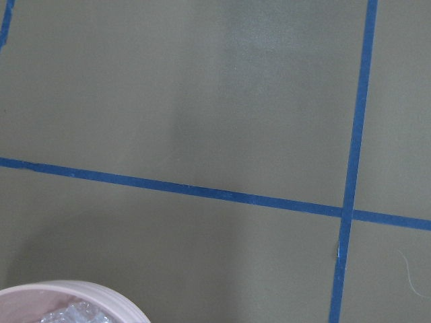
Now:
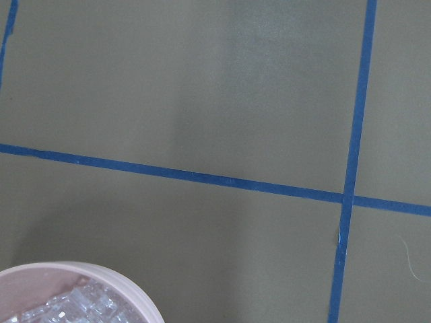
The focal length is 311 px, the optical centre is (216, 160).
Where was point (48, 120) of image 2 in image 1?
[43, 133]
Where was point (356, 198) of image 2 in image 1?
[356, 212]
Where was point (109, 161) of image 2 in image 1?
[105, 174]
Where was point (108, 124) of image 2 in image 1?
[104, 136]
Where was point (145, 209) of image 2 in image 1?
[142, 223]
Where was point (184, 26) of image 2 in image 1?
[181, 37]
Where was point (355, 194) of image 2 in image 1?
[354, 208]
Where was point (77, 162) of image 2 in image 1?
[72, 175]
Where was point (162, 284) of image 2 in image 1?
[159, 300]
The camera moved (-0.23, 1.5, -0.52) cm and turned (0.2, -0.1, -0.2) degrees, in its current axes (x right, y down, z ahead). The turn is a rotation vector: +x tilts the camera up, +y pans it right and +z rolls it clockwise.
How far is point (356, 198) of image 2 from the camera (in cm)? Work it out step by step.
In image 1: (356, 212)
Lens distortion: small
With the camera's turn undone = (356, 212) rotated by (-0.2, 0.1, 0.2) degrees = (357, 214)
Disparity in y = 214 - 198 = 16 px
Pixels from centre = 214 - 160 = 54 px
Depth = (focal length × move down - pixels from centre × move ahead) / disparity = (311 × 1.5 - 54 × (-0.52)) / 16 = (466.5 - (-28.08)) / 16 = 494.58 / 16 = 30.9 cm
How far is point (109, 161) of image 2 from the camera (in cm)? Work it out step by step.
In image 1: (105, 174)
Lens distortion: small
With the camera's turn undone = (105, 174) rotated by (-0.2, 0.1, 0.2) degrees = (106, 175)
Disparity in y = 175 - 161 = 14 px
Pixels from centre = 175 - 160 = 15 px
Depth = (focal length × move down - pixels from centre × move ahead) / disparity = (311 × 1.5 - 15 × (-0.52)) / 14 = (466.5 - (-7.8)) / 14 = 474.3 / 14 = 33.9 cm
